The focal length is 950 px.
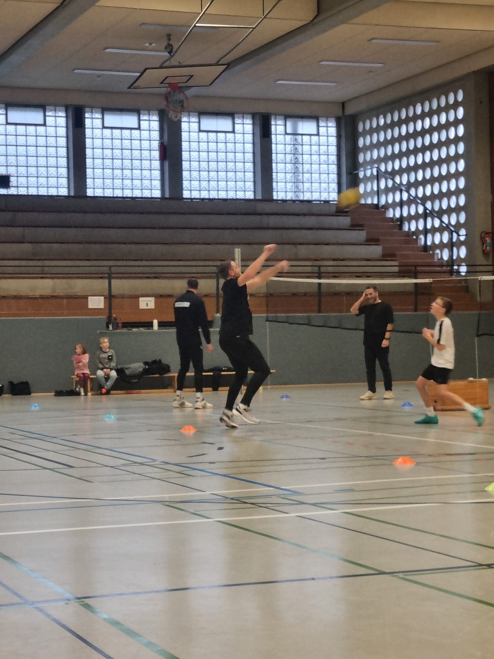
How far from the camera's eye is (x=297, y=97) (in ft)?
90.5

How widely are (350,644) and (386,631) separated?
0.17 m

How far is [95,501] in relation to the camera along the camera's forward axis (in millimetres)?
5930

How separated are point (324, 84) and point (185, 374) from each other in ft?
46.9

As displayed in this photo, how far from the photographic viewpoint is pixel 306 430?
10445 millimetres

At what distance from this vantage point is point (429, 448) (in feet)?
27.5

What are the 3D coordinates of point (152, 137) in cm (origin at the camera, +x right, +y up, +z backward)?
(-270, 545, -2714)

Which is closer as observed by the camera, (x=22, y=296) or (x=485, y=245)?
(x=22, y=296)

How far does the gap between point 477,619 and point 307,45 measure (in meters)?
19.7

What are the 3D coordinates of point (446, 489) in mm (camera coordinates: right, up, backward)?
(1290, -1031, -6156)

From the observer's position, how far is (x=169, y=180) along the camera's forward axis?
1051 inches

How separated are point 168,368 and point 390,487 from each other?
13.0 metres

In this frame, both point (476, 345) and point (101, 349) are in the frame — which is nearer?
point (101, 349)

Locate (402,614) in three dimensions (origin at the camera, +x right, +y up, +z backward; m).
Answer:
(0.55, -1.01, -3.37)

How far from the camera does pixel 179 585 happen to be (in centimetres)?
385

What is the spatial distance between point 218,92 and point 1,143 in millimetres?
6102

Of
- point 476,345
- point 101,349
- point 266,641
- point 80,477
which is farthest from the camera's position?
point 476,345

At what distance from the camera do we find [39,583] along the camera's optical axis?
154 inches

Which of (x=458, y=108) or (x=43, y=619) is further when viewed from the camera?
(x=458, y=108)

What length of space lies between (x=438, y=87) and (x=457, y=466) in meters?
19.5

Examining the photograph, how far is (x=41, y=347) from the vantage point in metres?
19.2

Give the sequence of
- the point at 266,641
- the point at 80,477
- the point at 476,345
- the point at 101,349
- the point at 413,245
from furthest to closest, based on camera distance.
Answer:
1. the point at 413,245
2. the point at 476,345
3. the point at 101,349
4. the point at 80,477
5. the point at 266,641

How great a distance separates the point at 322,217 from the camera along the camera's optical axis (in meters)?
26.1
